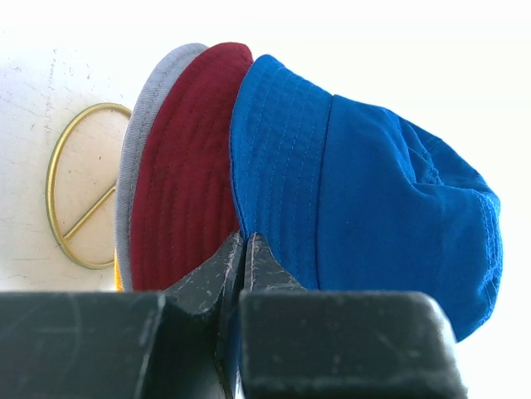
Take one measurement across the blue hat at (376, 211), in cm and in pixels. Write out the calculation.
Physical size: about 16.0 cm
Endpoints: (230, 145), (501, 269)
Size in the image = sqrt((501 - 230)^2 + (269 - 145)^2) = 298 px
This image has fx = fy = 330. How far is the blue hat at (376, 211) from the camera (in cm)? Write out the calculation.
Distance from the camera = focal length * physical size / size in the image = 330 * 16.0 / 298 = 17.7 cm
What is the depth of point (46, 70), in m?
0.21
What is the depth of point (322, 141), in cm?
18.2
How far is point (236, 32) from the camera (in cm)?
57.8
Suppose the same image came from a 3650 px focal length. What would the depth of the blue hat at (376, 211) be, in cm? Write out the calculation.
Distance from the camera = focal length * physical size / size in the image = 3650 * 16.0 / 298 = 196.0 cm
